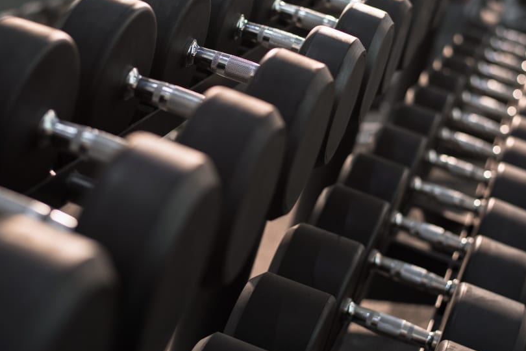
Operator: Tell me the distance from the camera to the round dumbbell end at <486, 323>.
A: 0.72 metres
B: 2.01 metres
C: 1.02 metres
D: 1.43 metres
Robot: D
